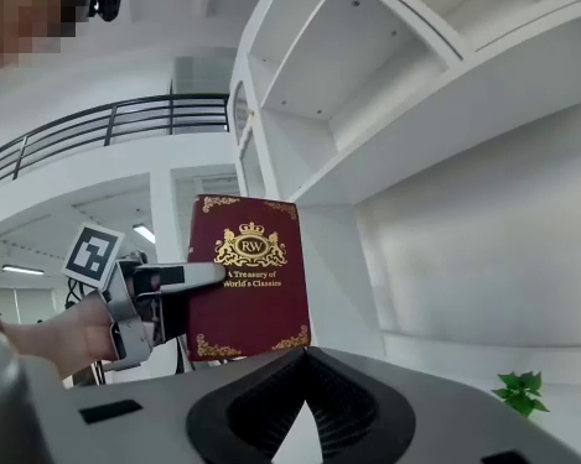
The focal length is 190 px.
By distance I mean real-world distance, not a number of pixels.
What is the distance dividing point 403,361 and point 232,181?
9.432 ft

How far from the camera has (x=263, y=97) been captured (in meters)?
0.521

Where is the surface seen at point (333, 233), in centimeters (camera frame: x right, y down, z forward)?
(11.6, 0.2, 49.6)

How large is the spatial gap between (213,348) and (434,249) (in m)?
0.497

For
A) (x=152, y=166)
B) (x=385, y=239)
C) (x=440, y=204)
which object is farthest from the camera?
(x=152, y=166)

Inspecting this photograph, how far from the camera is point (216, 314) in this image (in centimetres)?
20.2

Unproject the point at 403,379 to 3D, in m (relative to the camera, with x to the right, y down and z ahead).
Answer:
(0.046, 0.060, 0.055)

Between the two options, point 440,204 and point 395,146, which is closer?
point 395,146

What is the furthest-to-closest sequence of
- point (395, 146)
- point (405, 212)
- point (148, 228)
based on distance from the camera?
point (148, 228) → point (405, 212) → point (395, 146)

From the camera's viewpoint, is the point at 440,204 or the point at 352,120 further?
the point at 352,120

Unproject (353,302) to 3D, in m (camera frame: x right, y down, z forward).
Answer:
(0.171, 0.190, 0.467)

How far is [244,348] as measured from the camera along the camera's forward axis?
19.5 cm

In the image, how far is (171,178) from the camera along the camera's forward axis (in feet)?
5.950

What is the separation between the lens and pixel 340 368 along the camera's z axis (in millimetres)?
71

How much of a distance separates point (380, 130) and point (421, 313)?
1.586 ft

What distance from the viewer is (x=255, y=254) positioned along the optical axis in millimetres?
243

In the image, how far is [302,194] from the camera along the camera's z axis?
0.386 meters

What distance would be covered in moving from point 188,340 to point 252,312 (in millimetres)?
82

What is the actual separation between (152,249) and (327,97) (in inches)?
131.61

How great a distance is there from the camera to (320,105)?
538 millimetres

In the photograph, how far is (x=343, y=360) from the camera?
7.8 centimetres

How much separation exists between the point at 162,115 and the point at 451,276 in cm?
329.5

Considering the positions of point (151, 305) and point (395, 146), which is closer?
point (151, 305)
